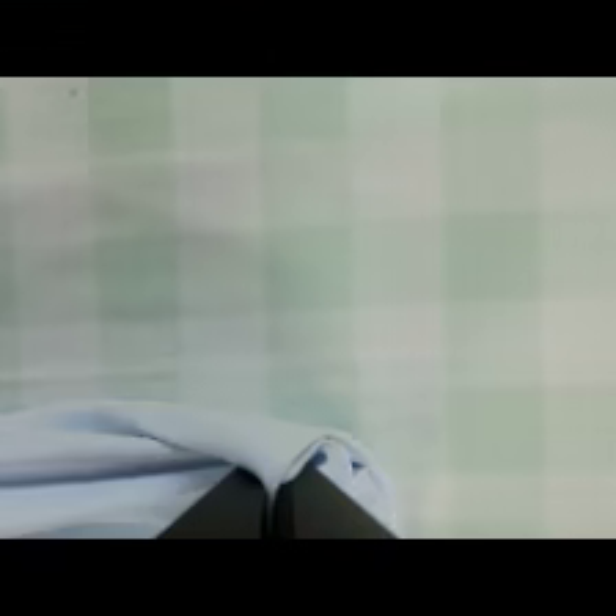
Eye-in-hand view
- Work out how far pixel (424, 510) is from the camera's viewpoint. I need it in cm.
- about 28.4 centimeters
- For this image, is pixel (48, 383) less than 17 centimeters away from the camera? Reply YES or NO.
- NO
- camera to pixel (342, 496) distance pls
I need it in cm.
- about 15.5 centimeters
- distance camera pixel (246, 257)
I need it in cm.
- about 28.4 centimeters
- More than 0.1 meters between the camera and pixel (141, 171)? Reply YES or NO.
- YES
